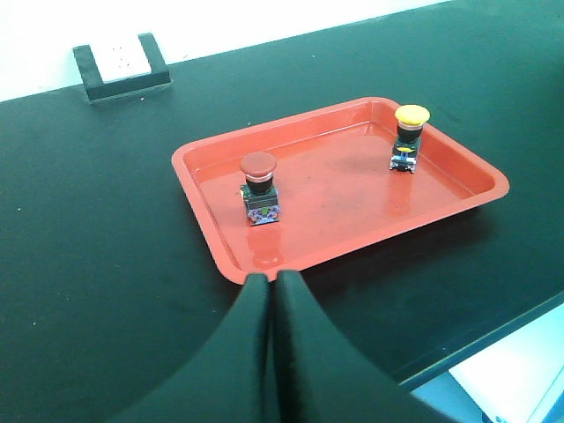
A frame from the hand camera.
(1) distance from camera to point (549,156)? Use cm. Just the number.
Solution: 56.1
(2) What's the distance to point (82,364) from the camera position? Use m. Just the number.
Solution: 0.367
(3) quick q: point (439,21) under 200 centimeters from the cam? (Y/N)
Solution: Y
